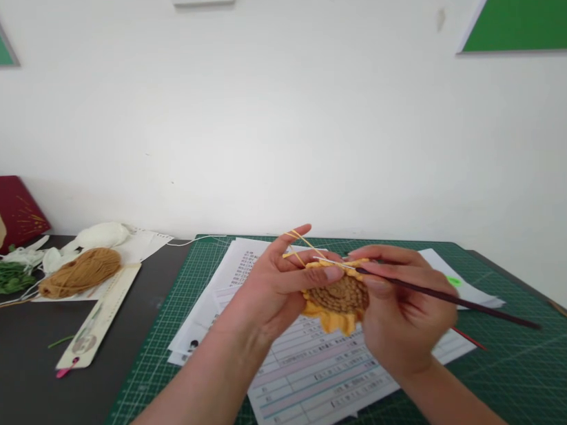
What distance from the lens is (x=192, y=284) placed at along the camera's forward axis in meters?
0.38

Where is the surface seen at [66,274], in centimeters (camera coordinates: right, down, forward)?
(-34.3, 13.6, 29.6)

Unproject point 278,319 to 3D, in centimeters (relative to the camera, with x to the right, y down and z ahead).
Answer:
(-0.8, 13.0, 21.9)

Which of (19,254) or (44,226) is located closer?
(19,254)

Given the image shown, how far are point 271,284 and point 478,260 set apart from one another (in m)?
0.53

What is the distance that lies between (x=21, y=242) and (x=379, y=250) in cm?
71.6

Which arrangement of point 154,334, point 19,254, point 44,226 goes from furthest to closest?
point 44,226
point 19,254
point 154,334

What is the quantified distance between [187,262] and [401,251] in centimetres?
36.8

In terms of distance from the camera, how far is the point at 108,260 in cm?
35.5

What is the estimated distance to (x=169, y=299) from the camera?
1.134 ft

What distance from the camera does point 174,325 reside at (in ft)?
1.01

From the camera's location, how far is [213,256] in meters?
0.45

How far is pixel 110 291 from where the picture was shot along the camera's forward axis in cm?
33.6

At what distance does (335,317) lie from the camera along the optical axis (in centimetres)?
24.2

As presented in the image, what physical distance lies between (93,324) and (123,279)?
0.297 ft

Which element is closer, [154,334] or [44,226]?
[154,334]

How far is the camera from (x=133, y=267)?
0.39 meters

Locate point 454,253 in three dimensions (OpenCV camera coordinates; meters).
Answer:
(0.352, 0.110, 0.573)

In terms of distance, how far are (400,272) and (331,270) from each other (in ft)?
0.17

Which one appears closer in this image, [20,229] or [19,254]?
[19,254]

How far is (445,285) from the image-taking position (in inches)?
7.67

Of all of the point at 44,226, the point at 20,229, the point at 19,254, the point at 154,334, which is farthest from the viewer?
the point at 44,226

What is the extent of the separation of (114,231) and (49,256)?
5.20 inches
